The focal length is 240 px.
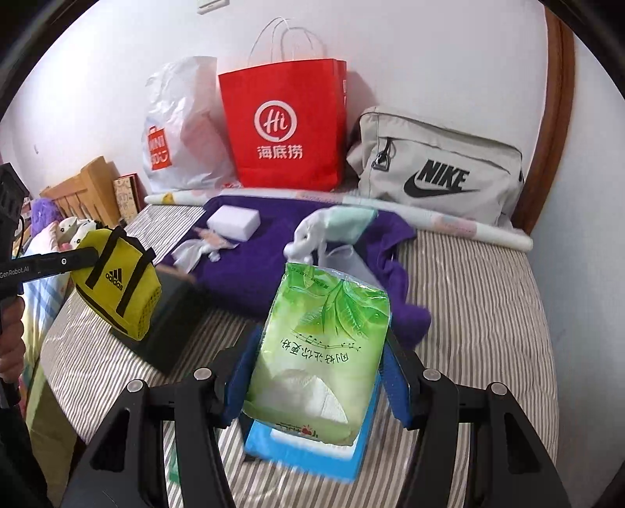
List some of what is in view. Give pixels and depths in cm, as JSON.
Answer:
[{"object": "grey Nike bag", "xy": [438, 172], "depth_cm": 35.2}, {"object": "white block", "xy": [234, 223], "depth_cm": 37.3}, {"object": "green tissue pack", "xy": [324, 352], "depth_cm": 9.1}, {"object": "blue box", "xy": [309, 457], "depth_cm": 13.5}, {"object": "purple cloth", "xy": [258, 242], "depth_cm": 38.2}]

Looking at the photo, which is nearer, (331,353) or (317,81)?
(331,353)

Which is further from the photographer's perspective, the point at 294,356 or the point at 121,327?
the point at 121,327

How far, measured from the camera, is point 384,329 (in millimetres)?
100

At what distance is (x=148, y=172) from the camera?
0.46 meters

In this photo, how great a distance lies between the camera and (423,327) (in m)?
0.23

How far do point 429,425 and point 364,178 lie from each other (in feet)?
1.41

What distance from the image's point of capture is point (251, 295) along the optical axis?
0.27 metres

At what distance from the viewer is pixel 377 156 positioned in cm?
39.0

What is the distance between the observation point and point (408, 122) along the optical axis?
34.5 centimetres

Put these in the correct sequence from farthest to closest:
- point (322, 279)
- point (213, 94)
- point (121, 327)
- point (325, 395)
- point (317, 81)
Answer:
point (213, 94) > point (317, 81) > point (121, 327) > point (322, 279) > point (325, 395)

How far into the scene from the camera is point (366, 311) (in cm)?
10.2

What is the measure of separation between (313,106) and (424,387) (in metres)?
0.43

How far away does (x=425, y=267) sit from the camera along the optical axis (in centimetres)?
33.8

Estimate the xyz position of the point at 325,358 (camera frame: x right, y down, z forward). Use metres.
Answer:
(0.003, 0.036, 0.090)

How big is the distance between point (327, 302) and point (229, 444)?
20.8cm

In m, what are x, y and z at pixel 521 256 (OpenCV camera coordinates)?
(0.399, -0.019, 0.344)

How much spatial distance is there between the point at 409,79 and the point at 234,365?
55.4 centimetres
